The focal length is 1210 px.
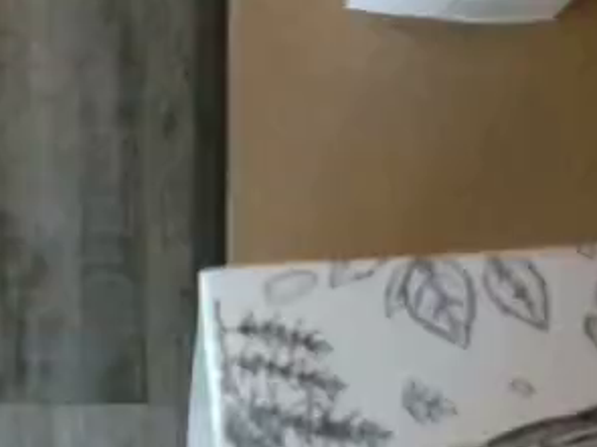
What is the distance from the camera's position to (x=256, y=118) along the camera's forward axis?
0.331 m

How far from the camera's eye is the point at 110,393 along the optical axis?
1.241 feet

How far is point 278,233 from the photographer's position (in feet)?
1.066

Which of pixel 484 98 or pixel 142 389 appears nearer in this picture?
pixel 484 98

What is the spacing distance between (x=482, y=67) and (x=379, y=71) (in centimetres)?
2.9

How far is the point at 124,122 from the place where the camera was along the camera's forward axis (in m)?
0.400

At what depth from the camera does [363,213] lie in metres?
0.329

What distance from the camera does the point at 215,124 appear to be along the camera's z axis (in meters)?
0.404

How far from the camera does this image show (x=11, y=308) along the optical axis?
0.378m

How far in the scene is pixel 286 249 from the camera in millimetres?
324

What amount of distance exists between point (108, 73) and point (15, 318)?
3.42 inches

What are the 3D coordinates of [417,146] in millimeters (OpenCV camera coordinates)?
(32, -21, 336)

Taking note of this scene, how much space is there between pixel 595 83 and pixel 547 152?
24 mm

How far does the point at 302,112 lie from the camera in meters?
0.333

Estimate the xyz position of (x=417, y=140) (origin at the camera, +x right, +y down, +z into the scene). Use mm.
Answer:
(32, -22, 336)

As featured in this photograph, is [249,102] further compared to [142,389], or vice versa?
[142,389]

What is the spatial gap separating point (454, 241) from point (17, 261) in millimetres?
141

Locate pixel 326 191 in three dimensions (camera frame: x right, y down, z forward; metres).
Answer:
(0.008, -0.009, 0.329)

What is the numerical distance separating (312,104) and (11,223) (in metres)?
0.113

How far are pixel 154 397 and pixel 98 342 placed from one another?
0.082 ft
